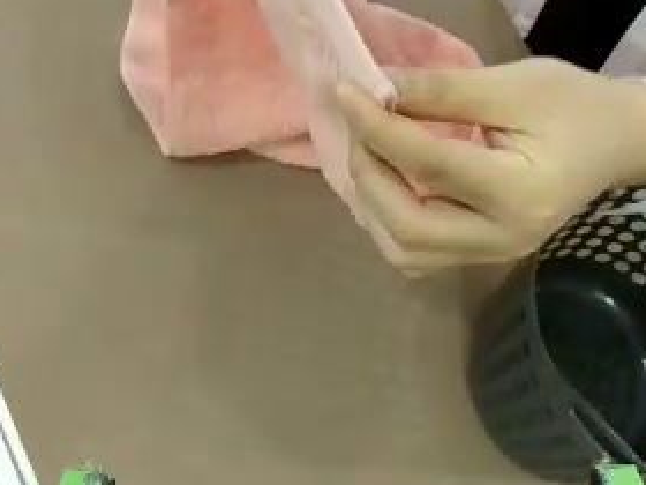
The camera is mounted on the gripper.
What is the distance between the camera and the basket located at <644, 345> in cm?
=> 73.8
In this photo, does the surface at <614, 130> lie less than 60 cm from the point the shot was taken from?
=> Yes.
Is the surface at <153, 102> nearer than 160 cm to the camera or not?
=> Yes.
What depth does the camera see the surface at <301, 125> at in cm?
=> 71.4
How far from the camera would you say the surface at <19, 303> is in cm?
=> 65.7
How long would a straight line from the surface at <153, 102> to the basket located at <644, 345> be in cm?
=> 50.6
